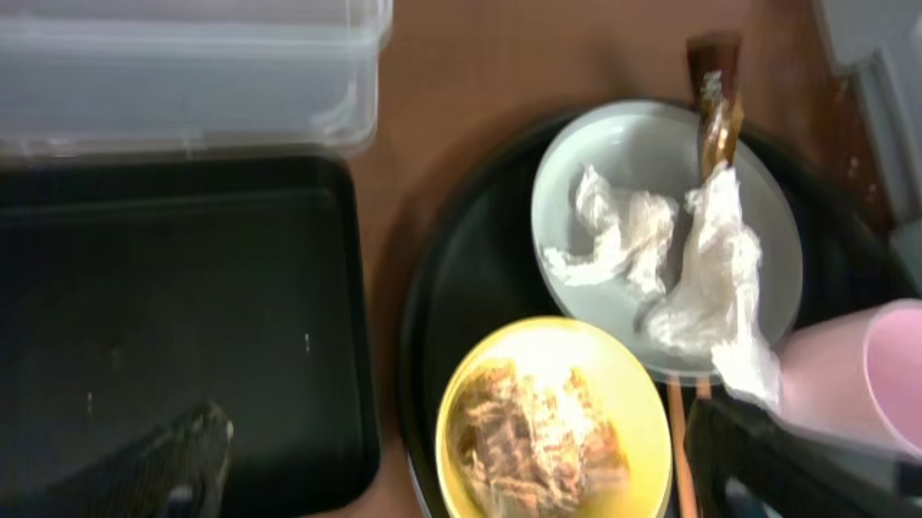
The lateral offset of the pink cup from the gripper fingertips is 20 cm right.
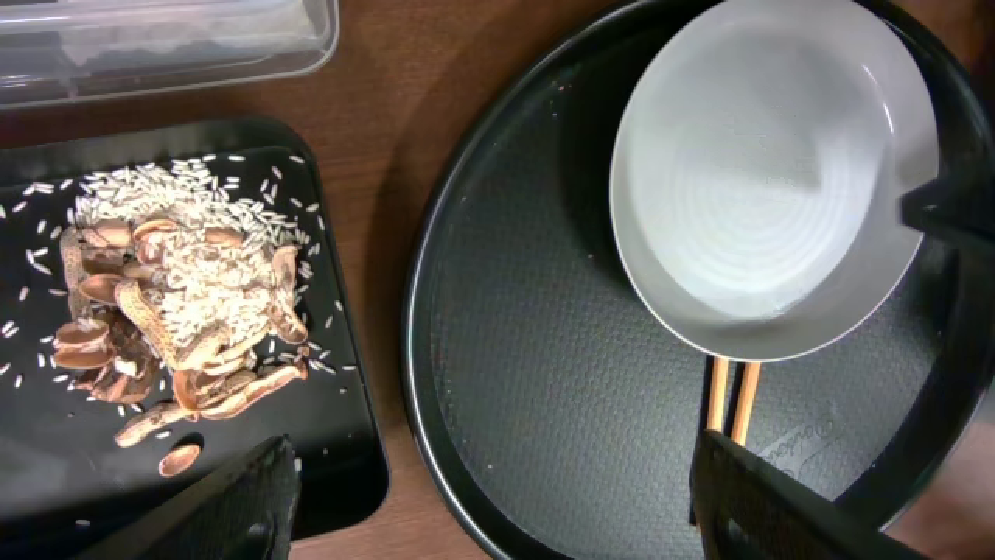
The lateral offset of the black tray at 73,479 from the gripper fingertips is 21 cm left.
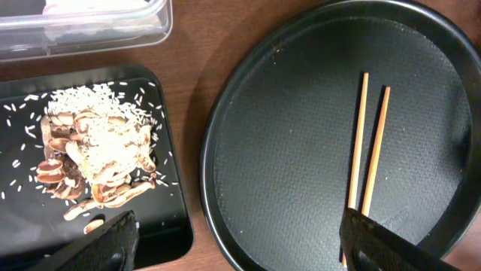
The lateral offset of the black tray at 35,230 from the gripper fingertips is 21 cm left.
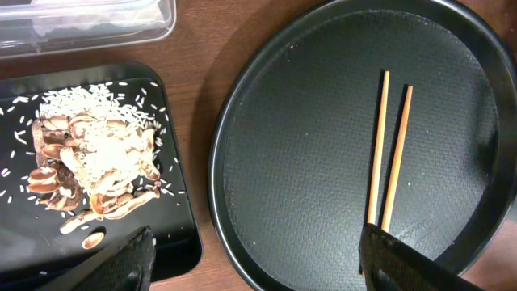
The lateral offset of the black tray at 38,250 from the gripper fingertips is 21 cm left.
